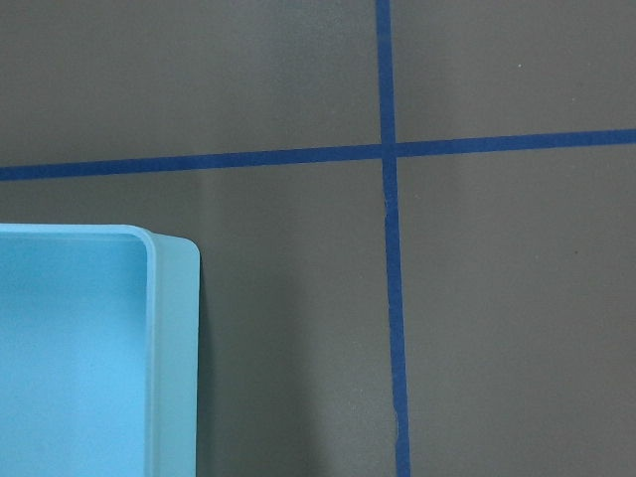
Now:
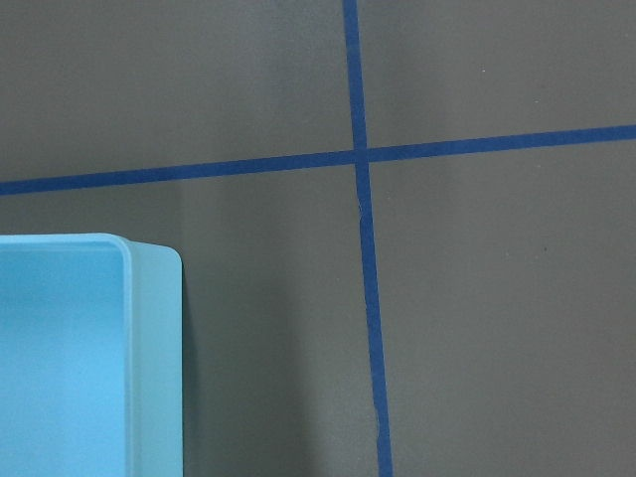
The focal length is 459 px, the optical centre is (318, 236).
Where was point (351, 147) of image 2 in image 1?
[378, 141]
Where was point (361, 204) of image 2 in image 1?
[387, 200]
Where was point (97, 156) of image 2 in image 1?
[115, 142]
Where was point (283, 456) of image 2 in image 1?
[299, 456]
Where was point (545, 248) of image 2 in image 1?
[576, 252]
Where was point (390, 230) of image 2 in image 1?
[416, 228]
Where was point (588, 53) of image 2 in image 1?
[629, 50]
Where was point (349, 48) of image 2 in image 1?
[380, 37]
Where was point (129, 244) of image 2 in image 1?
[153, 237]
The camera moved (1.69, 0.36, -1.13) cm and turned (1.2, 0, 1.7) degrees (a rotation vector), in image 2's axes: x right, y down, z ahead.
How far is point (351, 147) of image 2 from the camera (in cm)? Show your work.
Match in image 1: (378, 141)
Lens distortion: small
With the camera's turn undone = (378, 141) rotated by (-1.2, 0, -1.7) degrees = (375, 149)
Parallax in x = 375 − 351 = 24 px
Pixels from centre = 375 − 318 = 57 px
Depth = (focal length × move right − pixels from centre × move ahead) / parallax = (459 × 1.69 − 57 × (-1.13)) / 24 = (775.71 − (-64.41)) / 24 = 840.12 / 24 = 35.0 cm
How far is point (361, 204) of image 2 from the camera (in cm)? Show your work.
Match in image 1: (387, 200)
Lens distortion: small
With the camera's turn undone = (387, 200) rotated by (-1.2, 0, -1.7) degrees = (386, 208)
Parallax in x = 386 − 361 = 25 px
Pixels from centre = 386 − 318 = 68 px
Depth = (focal length × move right − pixels from centre × move ahead) / parallax = (459 × 1.69 − 68 × (-1.13)) / 25 = (775.71 − (-76.84)) / 25 = 852.55 / 25 = 34.1 cm
